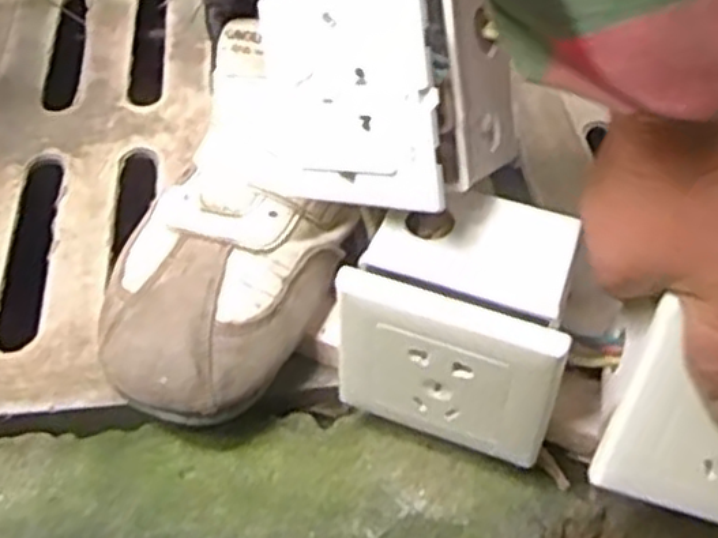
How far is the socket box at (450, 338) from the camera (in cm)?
36.8
